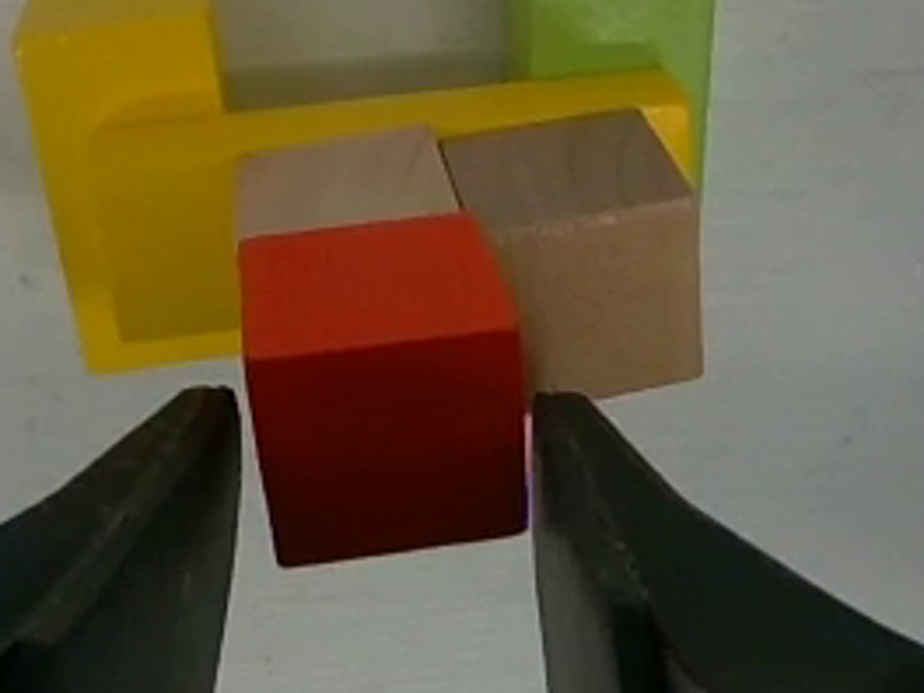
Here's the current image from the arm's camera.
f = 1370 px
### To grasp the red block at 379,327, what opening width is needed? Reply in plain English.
Roughly 2.5 centimetres.

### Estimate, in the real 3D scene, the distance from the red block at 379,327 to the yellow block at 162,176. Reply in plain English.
They're about 5.2 centimetres apart.

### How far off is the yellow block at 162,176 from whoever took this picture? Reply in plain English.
Approximately 16.7 centimetres.

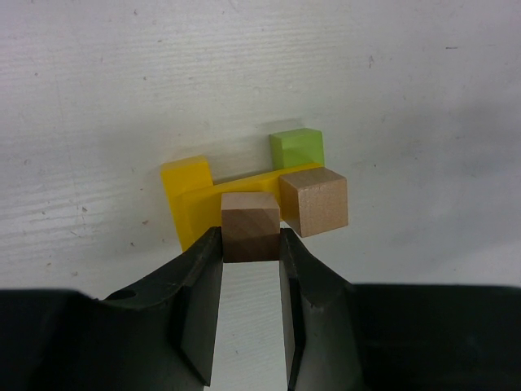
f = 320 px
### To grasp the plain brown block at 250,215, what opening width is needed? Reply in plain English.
Roughly 2.5 centimetres.

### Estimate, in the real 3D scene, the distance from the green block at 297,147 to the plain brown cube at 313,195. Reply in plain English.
They're about 4.1 centimetres apart.

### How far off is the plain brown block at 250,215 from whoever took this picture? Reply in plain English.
Approximately 13.6 centimetres.

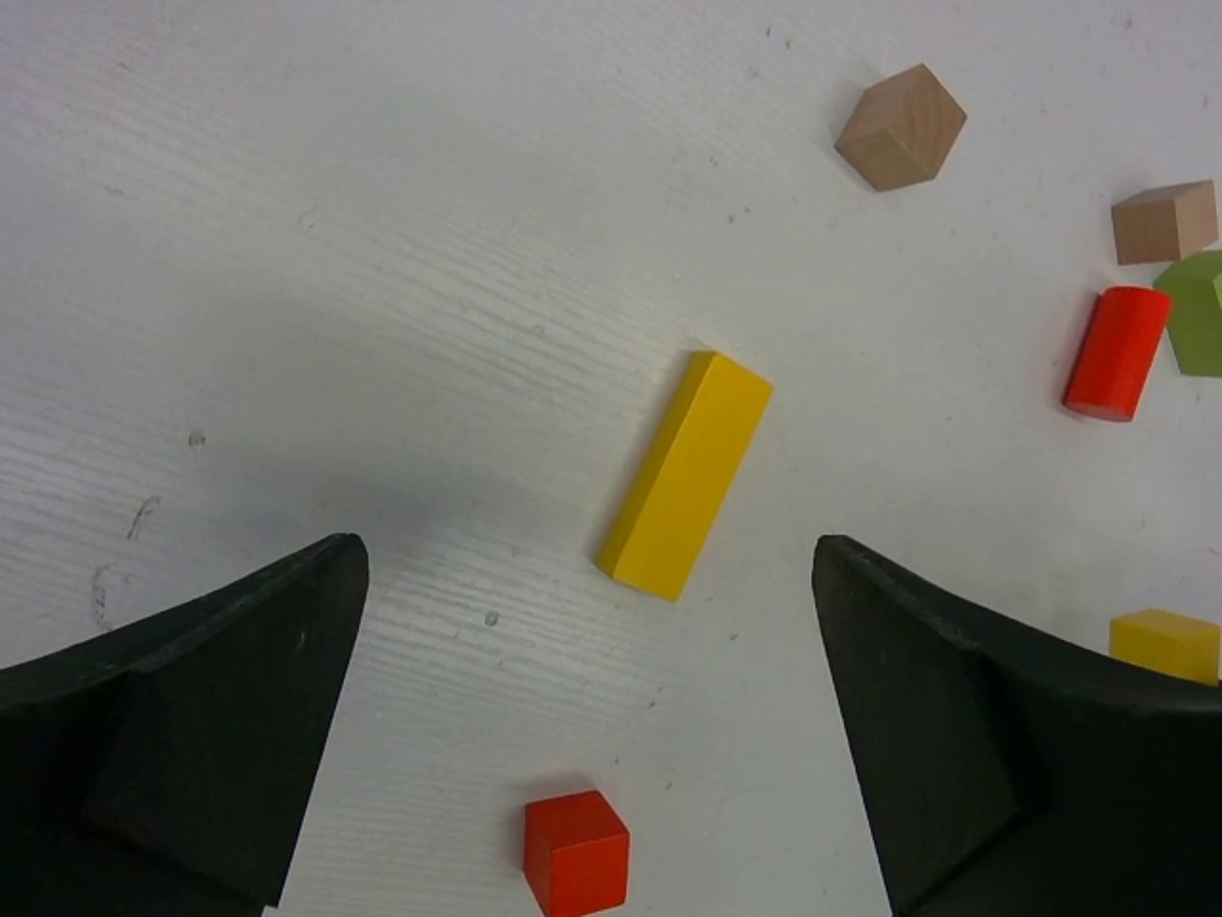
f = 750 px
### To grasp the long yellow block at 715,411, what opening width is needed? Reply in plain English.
Roughly 2.7 centimetres.

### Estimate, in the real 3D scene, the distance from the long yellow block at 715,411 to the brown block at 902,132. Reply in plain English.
They're about 10.3 centimetres apart.

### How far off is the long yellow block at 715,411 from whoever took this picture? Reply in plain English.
Approximately 22.6 centimetres.

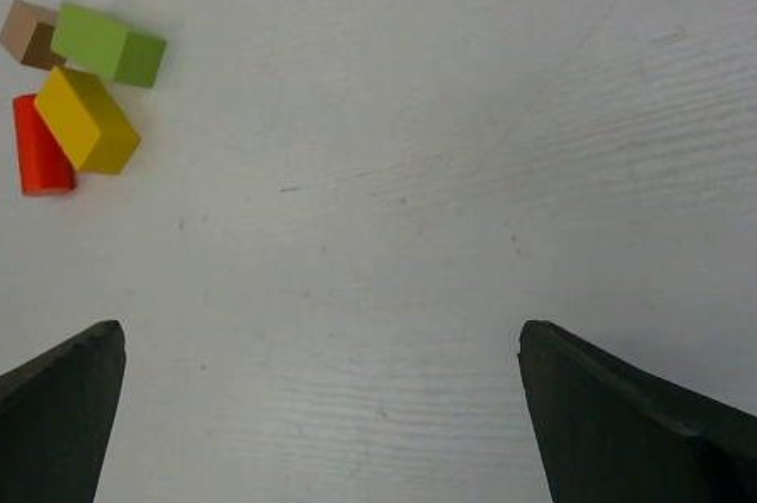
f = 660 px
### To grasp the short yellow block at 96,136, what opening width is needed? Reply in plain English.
Roughly 3.3 centimetres.

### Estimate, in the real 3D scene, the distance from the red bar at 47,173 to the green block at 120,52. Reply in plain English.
They're about 7.8 centimetres apart.

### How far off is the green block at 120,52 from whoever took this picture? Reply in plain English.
Approximately 29.1 centimetres.

